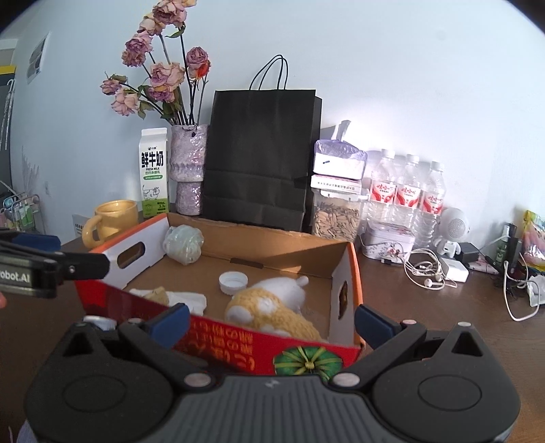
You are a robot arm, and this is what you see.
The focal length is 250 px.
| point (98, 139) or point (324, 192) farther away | Point (98, 139). |
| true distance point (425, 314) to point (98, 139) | 122.3 cm. |
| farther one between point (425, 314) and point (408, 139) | Point (408, 139). |
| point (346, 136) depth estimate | 44.5 cm. |
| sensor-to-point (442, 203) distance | 49.2 cm. |
